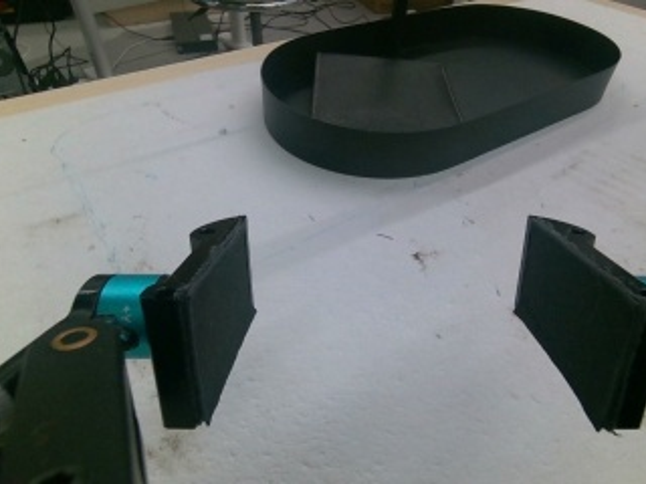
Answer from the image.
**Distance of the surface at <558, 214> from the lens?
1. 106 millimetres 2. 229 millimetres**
2. 229 millimetres

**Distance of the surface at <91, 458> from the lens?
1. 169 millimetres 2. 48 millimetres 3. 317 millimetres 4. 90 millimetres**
2. 48 millimetres

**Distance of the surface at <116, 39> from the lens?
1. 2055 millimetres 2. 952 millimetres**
1. 2055 millimetres

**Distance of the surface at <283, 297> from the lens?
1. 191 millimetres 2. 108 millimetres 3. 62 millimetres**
1. 191 millimetres

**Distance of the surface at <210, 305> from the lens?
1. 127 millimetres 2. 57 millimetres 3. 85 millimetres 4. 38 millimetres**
3. 85 millimetres

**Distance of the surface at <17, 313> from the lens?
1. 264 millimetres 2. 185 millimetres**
2. 185 millimetres

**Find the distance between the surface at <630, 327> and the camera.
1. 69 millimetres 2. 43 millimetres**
1. 69 millimetres

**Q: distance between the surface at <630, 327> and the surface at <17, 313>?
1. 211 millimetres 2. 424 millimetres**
1. 211 millimetres

